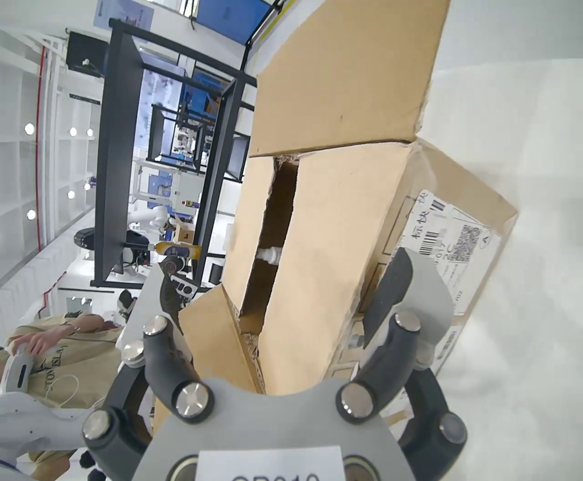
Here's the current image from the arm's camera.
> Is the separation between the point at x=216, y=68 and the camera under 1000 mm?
Yes
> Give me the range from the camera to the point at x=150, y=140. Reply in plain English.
That's 1393 mm.
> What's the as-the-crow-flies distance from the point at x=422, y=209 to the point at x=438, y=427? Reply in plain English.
The distance is about 105 mm.
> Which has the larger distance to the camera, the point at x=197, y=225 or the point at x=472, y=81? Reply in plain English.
The point at x=197, y=225 is farther.
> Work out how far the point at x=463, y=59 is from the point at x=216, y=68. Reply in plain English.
It's about 645 mm.
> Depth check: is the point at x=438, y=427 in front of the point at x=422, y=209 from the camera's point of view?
Yes
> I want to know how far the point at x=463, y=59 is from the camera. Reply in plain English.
Roughly 222 mm.
